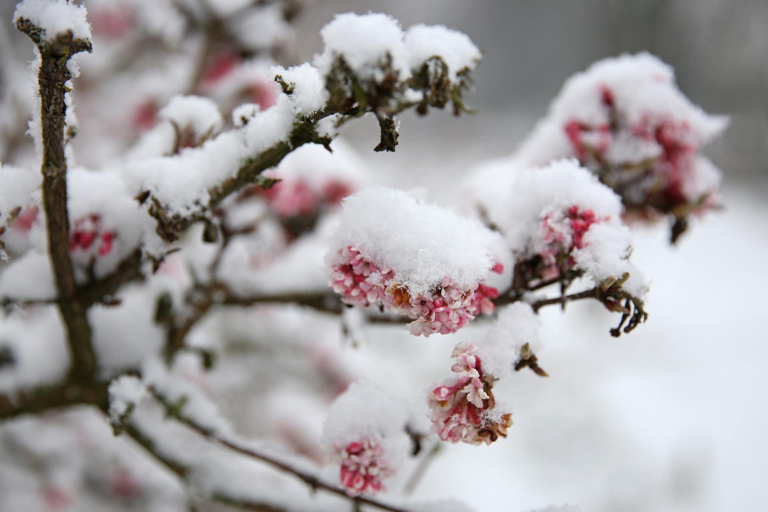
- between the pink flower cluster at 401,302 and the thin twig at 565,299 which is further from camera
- the thin twig
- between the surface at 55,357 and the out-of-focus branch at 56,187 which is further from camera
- the surface at 55,357
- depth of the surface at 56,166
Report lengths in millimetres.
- 190 millimetres
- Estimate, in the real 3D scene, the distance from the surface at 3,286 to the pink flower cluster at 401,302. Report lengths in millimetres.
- 174 millimetres
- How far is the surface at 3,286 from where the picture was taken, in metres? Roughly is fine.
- 0.25 metres
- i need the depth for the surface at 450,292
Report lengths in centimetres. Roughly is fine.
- 18 centimetres
